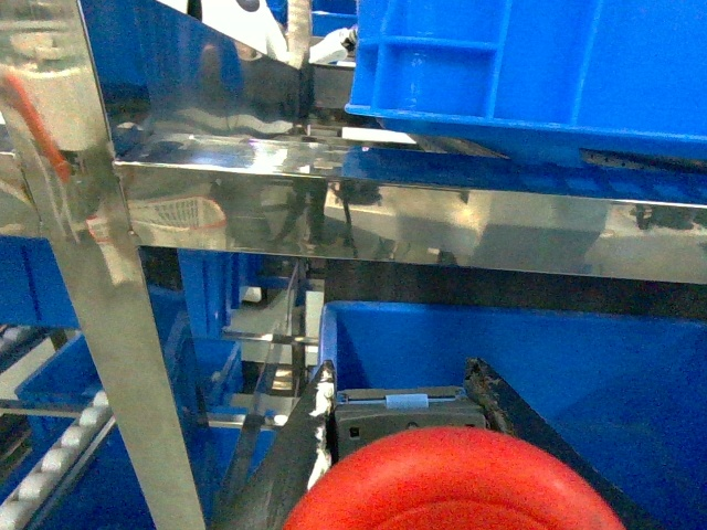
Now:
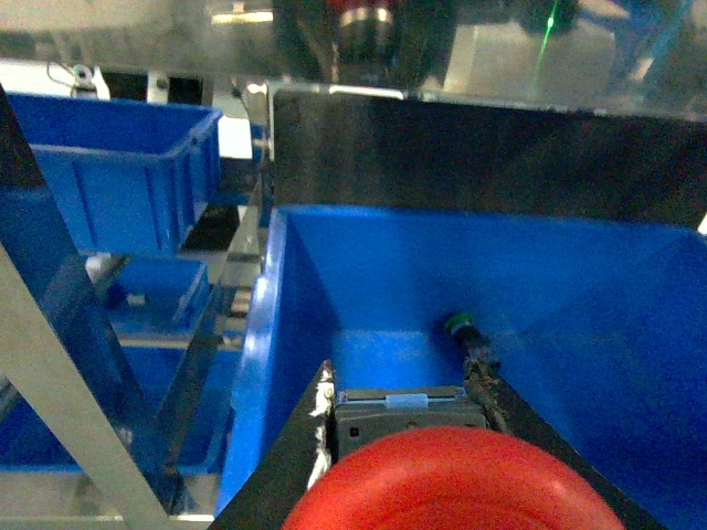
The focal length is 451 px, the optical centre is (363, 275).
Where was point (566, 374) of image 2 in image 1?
[596, 463]
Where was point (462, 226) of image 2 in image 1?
[491, 321]
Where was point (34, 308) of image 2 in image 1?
[167, 408]
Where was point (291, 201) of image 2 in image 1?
[339, 298]
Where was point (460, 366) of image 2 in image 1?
hidden
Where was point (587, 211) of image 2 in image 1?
[605, 307]
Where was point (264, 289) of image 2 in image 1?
hidden
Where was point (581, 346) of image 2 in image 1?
[609, 433]
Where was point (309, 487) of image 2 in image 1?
on the gripper
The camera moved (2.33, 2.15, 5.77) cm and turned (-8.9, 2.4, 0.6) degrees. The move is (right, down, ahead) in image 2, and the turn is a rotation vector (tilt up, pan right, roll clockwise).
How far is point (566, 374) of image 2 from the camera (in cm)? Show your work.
Match in image 1: (596, 463)
Lens distortion: small
With the camera's turn undone = (596, 463) rotated by (8.9, -2.4, -0.6) degrees = (563, 380)
Shift in y = 380 - 374 = 6 px, too small to triangulate
Depth ≈ 53.4 cm
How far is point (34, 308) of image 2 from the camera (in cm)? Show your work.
Match in image 1: (167, 408)
Lens distortion: small
With the camera's turn undone = (167, 408) rotated by (8.9, -2.4, -0.6) degrees = (152, 338)
Shift in x = 152 - 34 = 118 px
Pixels from centre = 152 - 363 = -211 px
Depth = (focal length · move right - pixels from centre · move ahead) / shift = (451 · 2.33 - (-211) · 5.77) / 118 = (1050.83 - (-1217.47)) / 118 = 2268.3 / 118 = 19.2 cm
